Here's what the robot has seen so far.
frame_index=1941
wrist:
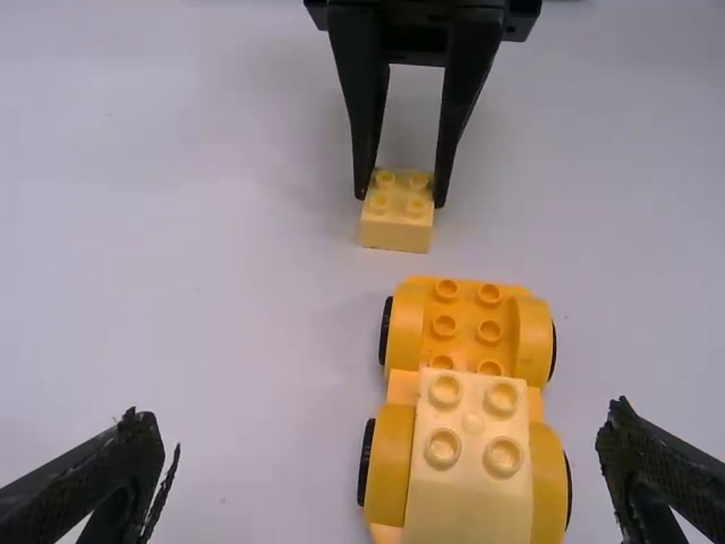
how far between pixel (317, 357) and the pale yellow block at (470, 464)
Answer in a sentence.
Pixel (317, 357) and the pale yellow block at (470, 464) sit about 8.1 centimeters from each other.
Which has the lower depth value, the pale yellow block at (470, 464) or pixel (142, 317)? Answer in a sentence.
Of the pale yellow block at (470, 464) and pixel (142, 317), the camera is closer to the pale yellow block at (470, 464).
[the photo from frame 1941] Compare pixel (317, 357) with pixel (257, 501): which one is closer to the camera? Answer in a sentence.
The nearer to the camera, of pixel (317, 357) and pixel (257, 501), is pixel (257, 501).
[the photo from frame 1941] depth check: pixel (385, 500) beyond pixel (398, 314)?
No.
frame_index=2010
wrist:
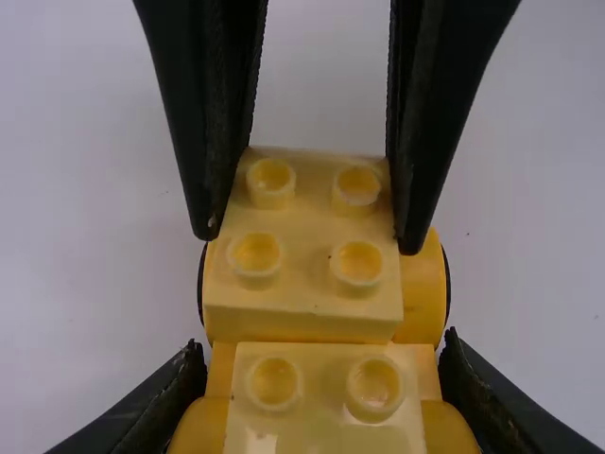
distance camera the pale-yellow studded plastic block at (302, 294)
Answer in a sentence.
Relative to the camera, the pale-yellow studded plastic block at (302, 294) sits at a depth of 6.5 centimeters.
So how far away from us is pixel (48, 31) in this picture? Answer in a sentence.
In camera coordinates, pixel (48, 31) has a depth of 20.3 centimeters.
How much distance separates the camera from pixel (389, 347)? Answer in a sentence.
Pixel (389, 347) is at a depth of 6.7 centimeters.
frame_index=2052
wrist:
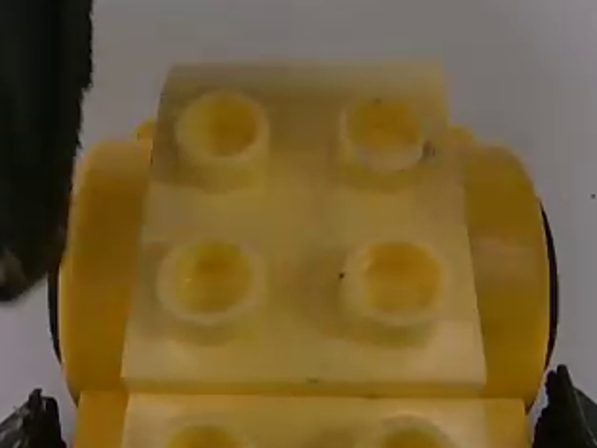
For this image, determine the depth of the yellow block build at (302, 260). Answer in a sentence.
The camera sees the yellow block build at (302, 260) at a depth of 7.2 centimeters.
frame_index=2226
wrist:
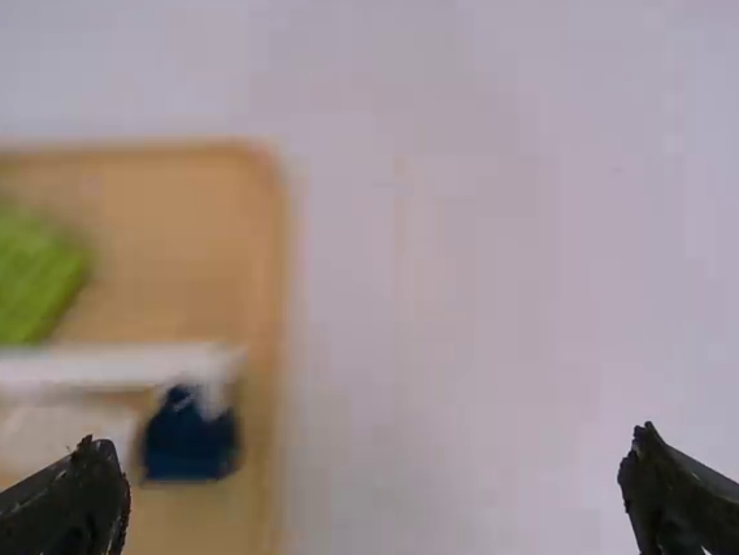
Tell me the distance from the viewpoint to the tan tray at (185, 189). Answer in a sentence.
The distance between the camera and the tan tray at (185, 189) comes out to 26.7 centimeters.
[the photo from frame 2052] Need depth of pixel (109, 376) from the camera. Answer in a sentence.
Measured from the camera, pixel (109, 376) is 8.3 centimeters away.
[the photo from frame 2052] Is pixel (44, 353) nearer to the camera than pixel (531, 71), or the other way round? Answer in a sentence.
Looking at pixel (531, 71) and pixel (44, 353), the camera sits closer to pixel (44, 353).
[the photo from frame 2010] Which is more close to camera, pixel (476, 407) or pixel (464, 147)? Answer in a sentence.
In the depth comparison of pixel (476, 407) and pixel (464, 147), the closer one is pixel (476, 407).
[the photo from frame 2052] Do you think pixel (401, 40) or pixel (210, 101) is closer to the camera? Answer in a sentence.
Pixel (401, 40) and pixel (210, 101) differ in depth, and the closer of them is pixel (210, 101).
